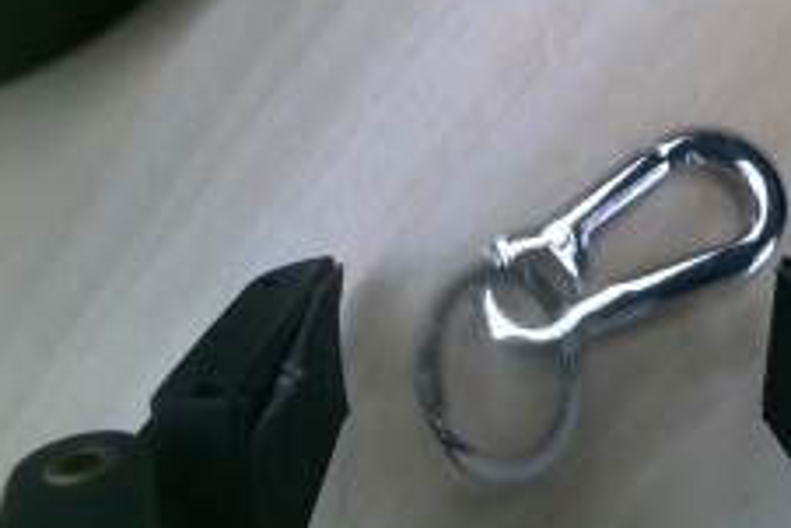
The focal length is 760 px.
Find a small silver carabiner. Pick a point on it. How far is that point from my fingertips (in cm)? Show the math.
Where the fingertips would meet: pixel (548, 313), depth ~ 11.4 cm
Small silver carabiner: pixel (547, 253), depth ~ 11.8 cm
Forward = object depth - fingertip depth = 11.8 - 11.4 = 0.4 cm
Right of the fingertips ~ 0.0 cm
Down from the fingertips ~ -0.9 cm
Distance = sqrt(forward**2 + right**2 + down**2) = sqrt(0.4**2 + 0.0**2 + (-0.9)**2) = 1.0 cm
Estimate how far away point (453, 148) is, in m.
0.12
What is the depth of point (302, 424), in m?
0.08
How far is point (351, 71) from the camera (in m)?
0.12
